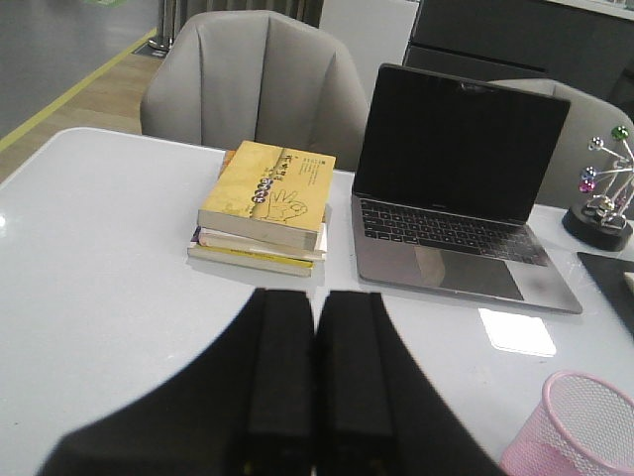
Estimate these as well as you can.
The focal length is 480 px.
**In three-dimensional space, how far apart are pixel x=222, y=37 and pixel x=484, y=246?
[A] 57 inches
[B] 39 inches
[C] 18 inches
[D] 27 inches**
[D]

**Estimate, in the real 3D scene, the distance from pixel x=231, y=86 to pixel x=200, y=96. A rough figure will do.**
3 inches

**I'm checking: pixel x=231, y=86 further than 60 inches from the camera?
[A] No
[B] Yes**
[A]

